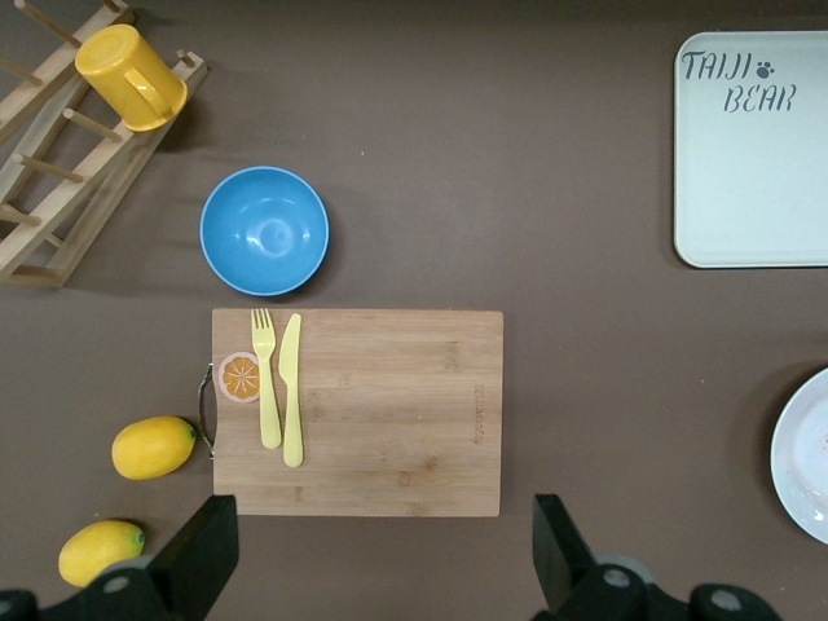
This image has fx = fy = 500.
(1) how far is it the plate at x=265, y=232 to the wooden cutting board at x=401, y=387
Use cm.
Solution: around 23.2 cm
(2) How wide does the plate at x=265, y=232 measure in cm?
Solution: around 13.2 cm
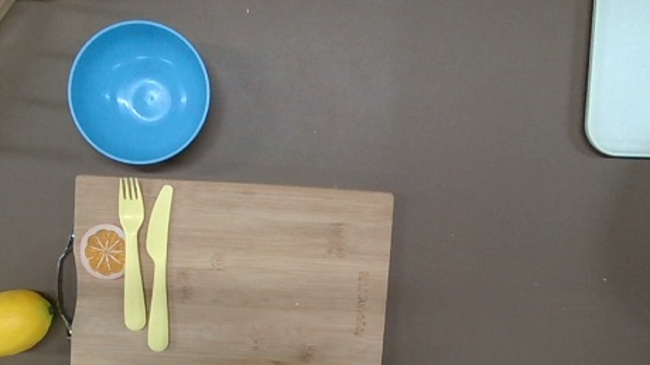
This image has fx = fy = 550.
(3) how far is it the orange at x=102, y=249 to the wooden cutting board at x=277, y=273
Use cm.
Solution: around 18.3 cm
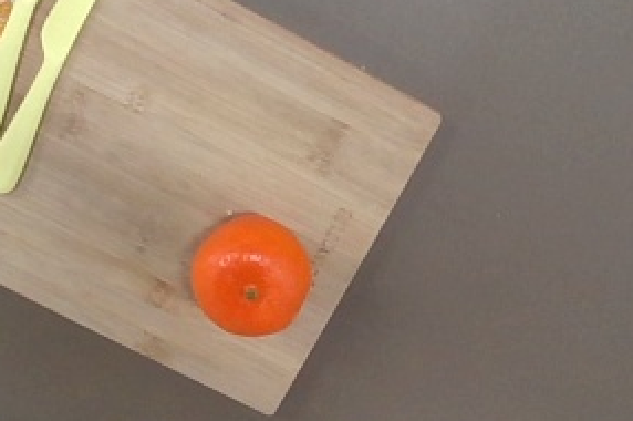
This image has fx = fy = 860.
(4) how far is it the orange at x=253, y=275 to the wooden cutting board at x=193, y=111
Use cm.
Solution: around 11.5 cm
